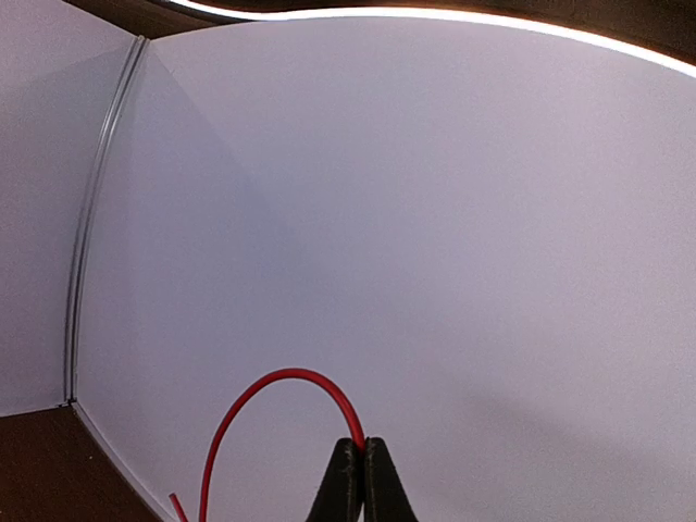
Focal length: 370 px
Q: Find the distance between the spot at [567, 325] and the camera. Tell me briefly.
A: Approximately 12.3 inches.
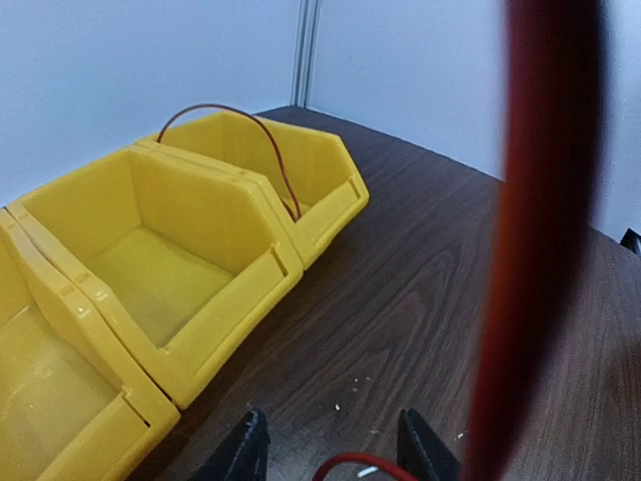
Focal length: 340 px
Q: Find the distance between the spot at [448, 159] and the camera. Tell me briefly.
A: Approximately 20.2 inches.
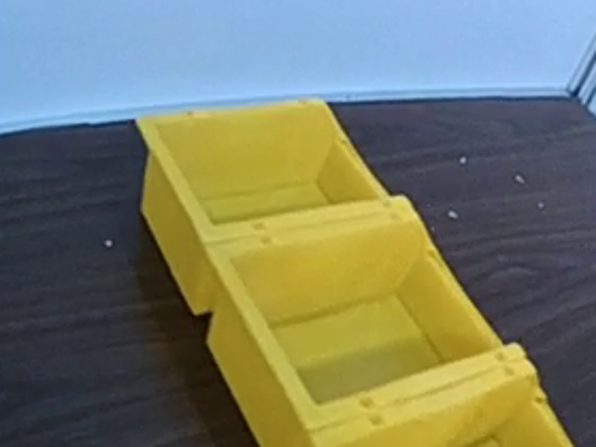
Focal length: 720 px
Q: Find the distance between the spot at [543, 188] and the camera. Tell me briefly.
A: Approximately 25.9 inches.
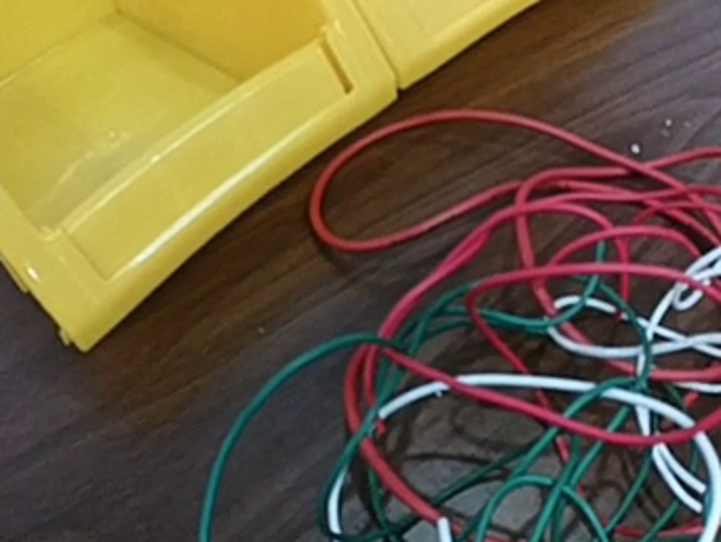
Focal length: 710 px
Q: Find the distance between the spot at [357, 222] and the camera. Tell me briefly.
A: Approximately 8.6 inches.
